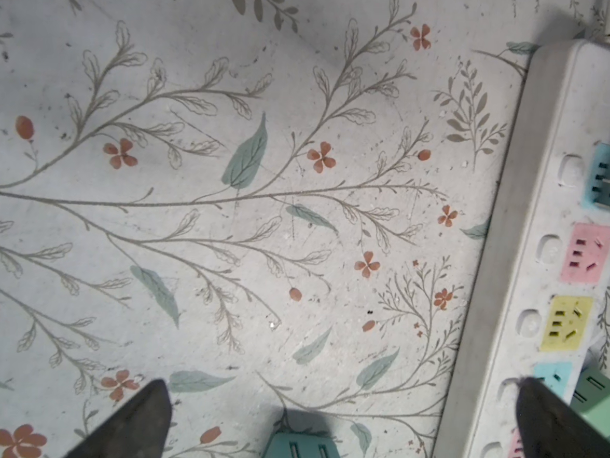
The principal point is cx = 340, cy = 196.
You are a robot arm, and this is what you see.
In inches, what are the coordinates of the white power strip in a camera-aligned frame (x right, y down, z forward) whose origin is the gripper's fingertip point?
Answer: (5.1, -4.0, 3.4)
